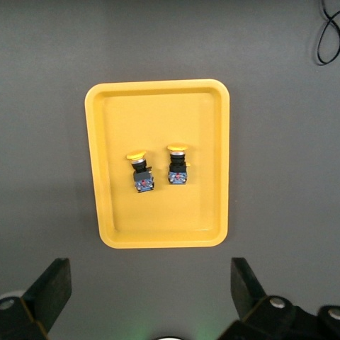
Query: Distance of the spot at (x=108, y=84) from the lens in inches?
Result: 19.5 inches
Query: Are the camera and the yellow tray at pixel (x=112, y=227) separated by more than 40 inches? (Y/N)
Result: N
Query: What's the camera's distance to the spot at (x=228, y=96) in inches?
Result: 19.4 inches
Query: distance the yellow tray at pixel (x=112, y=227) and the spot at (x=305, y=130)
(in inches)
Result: 17.2 inches
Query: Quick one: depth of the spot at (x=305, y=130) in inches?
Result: 21.1 inches
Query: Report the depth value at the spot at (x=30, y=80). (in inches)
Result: 20.5 inches
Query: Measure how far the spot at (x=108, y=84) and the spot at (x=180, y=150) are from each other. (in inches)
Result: 7.0 inches
